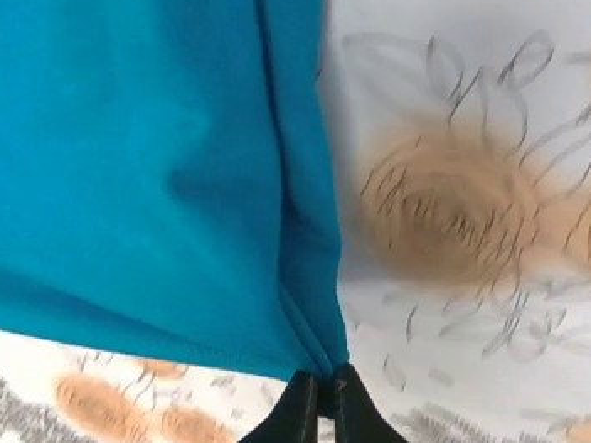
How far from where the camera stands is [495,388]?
174mm

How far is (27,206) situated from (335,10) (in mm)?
100

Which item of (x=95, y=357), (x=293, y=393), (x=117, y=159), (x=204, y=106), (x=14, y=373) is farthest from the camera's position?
(x=14, y=373)

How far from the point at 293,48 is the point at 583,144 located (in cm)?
6.0

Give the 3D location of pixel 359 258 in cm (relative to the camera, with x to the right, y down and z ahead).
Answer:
(1.6, 0.9, 16.5)

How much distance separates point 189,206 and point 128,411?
5.08 inches

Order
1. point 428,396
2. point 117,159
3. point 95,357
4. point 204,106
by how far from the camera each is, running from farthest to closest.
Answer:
point 95,357 > point 428,396 > point 117,159 > point 204,106

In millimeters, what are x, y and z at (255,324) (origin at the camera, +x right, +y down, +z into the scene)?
(-10, 26, 165)

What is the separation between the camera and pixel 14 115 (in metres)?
0.17

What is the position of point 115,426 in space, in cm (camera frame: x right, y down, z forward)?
(-7.2, 8.2, 26.1)

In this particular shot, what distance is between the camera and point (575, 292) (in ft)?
0.48

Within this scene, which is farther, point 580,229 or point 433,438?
point 433,438

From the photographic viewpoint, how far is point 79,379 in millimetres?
249

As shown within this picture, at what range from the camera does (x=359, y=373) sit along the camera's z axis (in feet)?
0.62

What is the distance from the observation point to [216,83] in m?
0.14

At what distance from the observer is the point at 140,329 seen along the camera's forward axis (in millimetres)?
192

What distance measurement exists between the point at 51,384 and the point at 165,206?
13.8cm

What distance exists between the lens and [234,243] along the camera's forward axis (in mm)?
154

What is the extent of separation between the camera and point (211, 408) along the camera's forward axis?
8.99 inches

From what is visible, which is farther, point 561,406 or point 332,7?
point 561,406

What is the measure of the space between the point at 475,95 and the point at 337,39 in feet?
0.10

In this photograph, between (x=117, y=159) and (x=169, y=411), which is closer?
(x=117, y=159)

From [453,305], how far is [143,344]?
9.2cm
